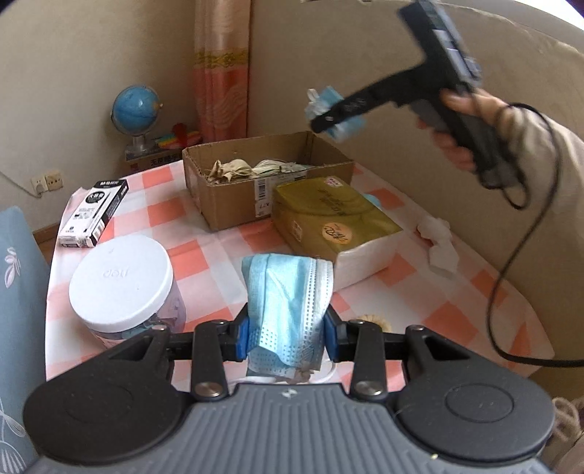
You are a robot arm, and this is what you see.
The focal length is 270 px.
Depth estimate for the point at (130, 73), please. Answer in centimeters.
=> 85.2
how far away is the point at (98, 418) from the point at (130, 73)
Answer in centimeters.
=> 129.9
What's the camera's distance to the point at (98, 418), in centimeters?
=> 4.1
